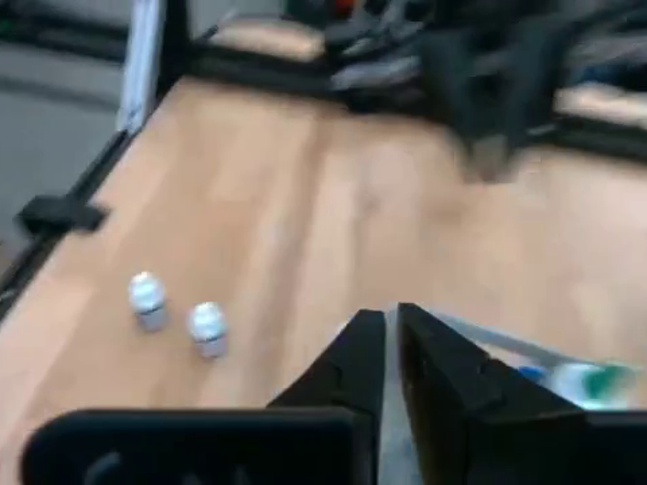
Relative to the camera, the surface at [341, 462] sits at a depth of 36 mm.
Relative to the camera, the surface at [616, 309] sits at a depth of 360 mm.
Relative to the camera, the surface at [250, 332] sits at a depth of 311 mm.
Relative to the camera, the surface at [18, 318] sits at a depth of 299 mm.
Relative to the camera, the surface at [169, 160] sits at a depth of 420 mm.
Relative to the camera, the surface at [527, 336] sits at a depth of 333 mm.
